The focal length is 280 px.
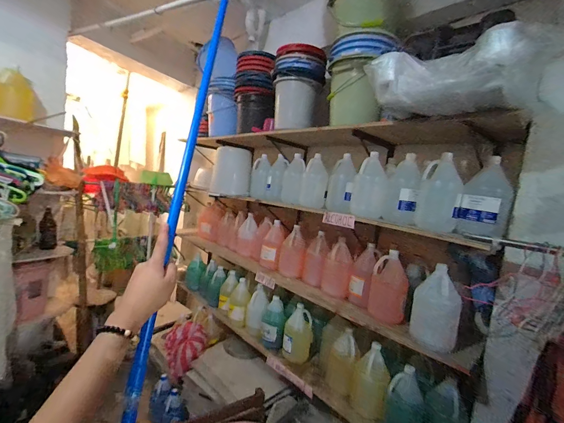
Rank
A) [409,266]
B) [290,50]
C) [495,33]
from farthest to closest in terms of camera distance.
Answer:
[290,50]
[409,266]
[495,33]

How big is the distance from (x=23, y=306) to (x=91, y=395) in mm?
1945

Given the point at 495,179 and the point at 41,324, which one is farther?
the point at 41,324

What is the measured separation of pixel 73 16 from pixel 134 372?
2.42 meters

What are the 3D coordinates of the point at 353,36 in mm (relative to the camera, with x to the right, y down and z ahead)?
(332, -820, 1316)

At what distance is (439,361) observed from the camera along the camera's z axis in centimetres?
109.0

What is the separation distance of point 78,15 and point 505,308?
2.78m

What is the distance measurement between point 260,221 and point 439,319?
4.405 feet

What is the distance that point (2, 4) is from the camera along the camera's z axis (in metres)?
1.56

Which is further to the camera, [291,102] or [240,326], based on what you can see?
[240,326]

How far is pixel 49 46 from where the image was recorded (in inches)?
69.39

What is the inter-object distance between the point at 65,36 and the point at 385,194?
226.9cm

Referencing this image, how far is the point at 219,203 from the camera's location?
97.85 inches

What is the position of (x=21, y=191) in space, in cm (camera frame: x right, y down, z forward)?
(-109.8, -8.5, 118.8)

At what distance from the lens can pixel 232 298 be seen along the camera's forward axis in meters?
1.98

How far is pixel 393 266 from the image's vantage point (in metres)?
1.25

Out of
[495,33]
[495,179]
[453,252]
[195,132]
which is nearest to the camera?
[195,132]

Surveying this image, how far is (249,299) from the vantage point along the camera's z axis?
74.76 inches

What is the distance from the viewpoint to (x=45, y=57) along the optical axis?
174.7 centimetres

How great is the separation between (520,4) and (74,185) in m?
2.45

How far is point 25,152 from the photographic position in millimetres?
1700

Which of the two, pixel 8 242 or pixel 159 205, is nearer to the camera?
pixel 8 242

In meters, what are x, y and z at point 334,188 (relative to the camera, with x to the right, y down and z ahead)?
(0.287, -0.125, 1.533)
